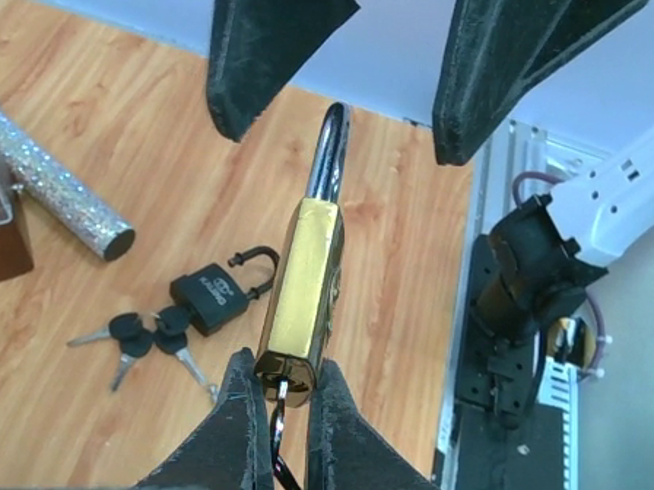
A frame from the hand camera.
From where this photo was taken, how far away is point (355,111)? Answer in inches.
Its depth is about 30.4 inches.

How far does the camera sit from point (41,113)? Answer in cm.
About 65.9 centimeters from the camera.

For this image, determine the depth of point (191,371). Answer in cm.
52.3 centimeters from the camera.

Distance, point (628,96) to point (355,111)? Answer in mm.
Estimated: 319 millimeters.

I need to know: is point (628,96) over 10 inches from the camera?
Yes

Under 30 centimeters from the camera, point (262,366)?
Yes

